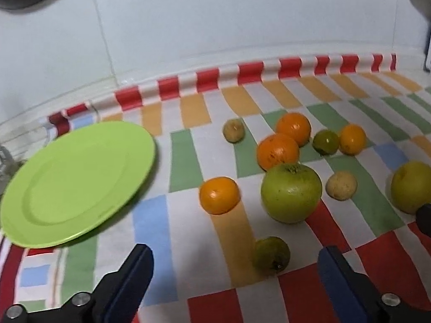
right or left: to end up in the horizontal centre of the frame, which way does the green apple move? Left
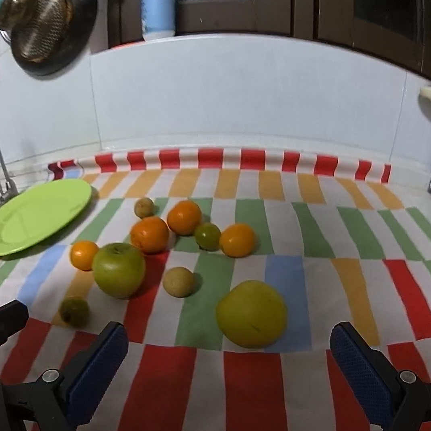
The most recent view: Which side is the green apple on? Left
